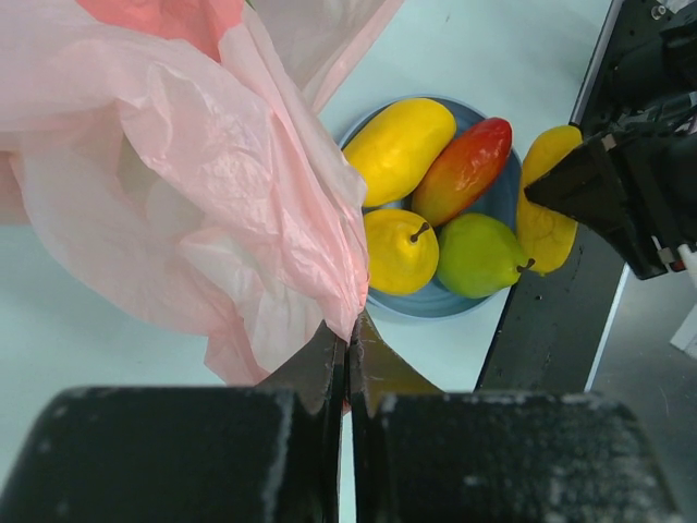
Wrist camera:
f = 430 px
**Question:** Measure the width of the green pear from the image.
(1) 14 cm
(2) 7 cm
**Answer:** (2) 7 cm

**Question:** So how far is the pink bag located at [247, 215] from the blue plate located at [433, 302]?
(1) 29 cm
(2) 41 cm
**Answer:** (1) 29 cm

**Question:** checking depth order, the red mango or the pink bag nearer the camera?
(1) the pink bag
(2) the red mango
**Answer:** (1) the pink bag

